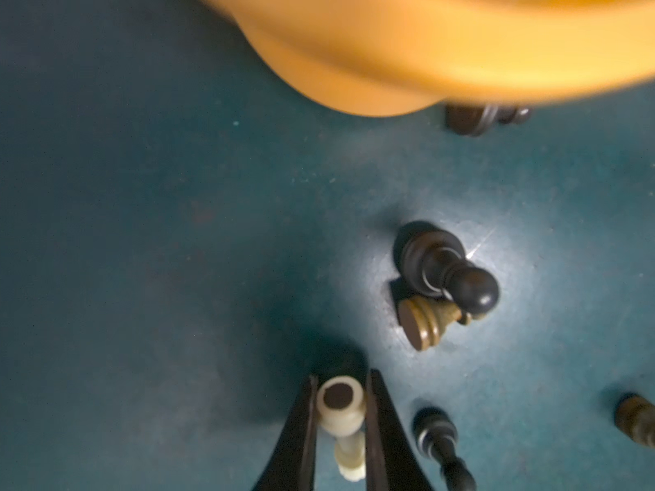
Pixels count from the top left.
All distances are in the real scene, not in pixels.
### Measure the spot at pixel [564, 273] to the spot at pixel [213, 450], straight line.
The distance is about 13.6 cm.

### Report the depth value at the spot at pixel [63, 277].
Close to 8.7 cm.

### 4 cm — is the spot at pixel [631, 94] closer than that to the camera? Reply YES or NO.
NO.

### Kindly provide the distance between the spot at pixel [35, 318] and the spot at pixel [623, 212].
I'd say 19.5 cm.

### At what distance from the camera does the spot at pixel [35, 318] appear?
Roughly 8.9 cm.

